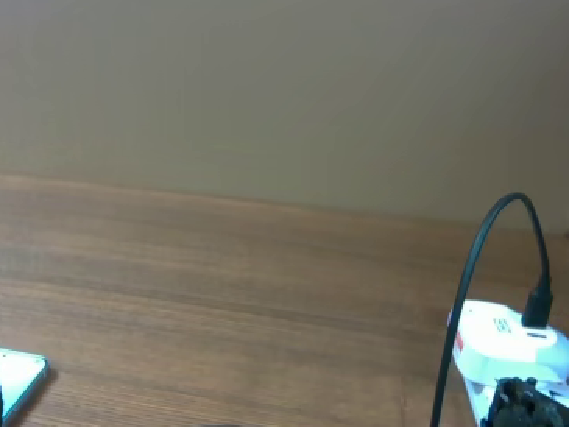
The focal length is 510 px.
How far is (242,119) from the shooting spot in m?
0.613

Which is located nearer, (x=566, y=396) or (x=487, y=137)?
(x=566, y=396)

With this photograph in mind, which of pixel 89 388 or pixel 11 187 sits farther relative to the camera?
pixel 11 187

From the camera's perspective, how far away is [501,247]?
59.9cm

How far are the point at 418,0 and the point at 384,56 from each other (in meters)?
0.065

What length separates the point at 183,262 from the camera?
49.8cm

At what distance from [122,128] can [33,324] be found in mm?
310

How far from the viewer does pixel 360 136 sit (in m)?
0.612

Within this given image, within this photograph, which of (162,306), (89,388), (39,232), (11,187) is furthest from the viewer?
(11,187)

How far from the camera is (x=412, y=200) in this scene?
2.108ft

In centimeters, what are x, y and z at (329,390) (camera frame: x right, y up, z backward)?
(3.1, -12.5, -36.0)

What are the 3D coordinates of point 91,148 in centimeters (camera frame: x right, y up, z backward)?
(-25.2, 8.4, -64.1)

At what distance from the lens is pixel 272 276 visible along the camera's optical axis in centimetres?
49.0

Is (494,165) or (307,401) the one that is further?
(494,165)

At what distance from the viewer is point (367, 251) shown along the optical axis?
555mm

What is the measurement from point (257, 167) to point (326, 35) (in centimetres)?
17.6

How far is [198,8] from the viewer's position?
561 mm

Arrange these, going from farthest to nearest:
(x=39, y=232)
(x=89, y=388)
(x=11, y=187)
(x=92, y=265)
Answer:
(x=11, y=187) > (x=39, y=232) > (x=92, y=265) > (x=89, y=388)

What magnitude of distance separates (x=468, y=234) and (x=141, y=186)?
1.362 ft

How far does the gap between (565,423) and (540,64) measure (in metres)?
0.577

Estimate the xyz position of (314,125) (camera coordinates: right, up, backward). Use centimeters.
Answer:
(3.4, 10.5, -61.0)

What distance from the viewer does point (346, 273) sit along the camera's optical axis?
510 millimetres

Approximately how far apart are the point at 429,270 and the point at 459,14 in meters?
0.272
